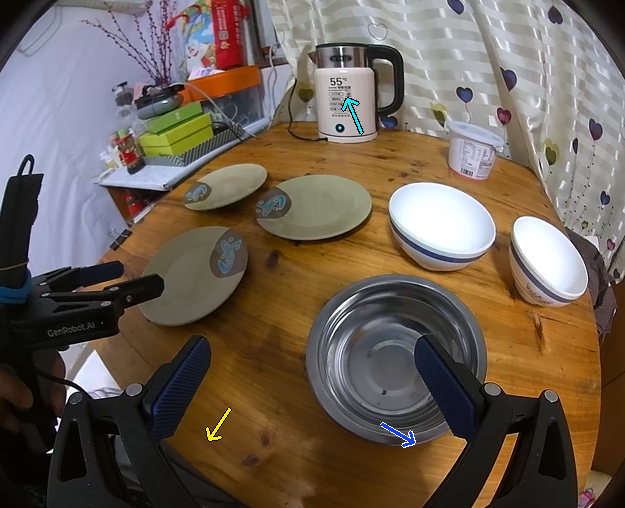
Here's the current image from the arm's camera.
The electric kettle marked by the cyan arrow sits 17.2 inches from the camera.
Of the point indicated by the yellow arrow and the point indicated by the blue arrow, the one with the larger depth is the point indicated by the yellow arrow.
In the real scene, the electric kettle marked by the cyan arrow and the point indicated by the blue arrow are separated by 21.6 inches, point to point.
